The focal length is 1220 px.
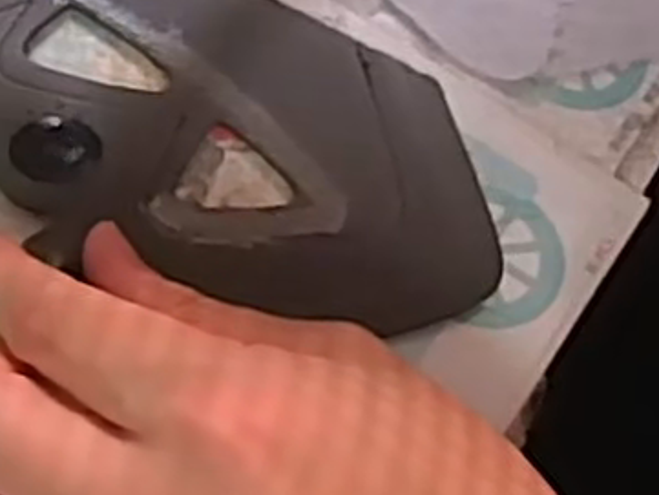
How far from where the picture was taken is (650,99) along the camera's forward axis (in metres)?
0.361

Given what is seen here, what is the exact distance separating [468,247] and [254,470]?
4.65 inches

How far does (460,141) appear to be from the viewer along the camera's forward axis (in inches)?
13.26

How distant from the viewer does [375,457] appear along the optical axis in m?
0.235

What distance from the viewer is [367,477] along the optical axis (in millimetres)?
234

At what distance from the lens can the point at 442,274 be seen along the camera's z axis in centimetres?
31.9

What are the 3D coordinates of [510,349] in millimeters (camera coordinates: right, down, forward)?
(45, 26, 317)

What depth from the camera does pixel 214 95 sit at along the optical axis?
330 mm

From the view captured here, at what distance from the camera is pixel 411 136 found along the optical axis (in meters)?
0.334

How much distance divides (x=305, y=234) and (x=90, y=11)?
89mm

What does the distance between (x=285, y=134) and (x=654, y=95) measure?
0.356 ft

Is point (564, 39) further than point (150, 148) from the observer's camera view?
Yes

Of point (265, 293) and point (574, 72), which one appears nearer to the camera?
point (265, 293)

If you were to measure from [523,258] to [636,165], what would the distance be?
4.6 centimetres

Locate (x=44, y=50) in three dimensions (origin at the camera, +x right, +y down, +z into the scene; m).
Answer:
(-0.078, -0.054, 0.328)

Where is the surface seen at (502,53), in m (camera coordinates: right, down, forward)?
(0.048, -0.055, 0.355)

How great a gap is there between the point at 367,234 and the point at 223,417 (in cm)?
10.7

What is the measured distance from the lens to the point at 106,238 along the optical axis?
285 mm

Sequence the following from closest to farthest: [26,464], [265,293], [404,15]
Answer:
[26,464] → [265,293] → [404,15]

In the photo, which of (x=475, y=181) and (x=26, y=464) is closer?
(x=26, y=464)

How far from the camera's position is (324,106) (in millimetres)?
333

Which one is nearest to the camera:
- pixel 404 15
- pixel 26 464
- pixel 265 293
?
pixel 26 464

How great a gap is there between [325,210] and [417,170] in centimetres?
2.8
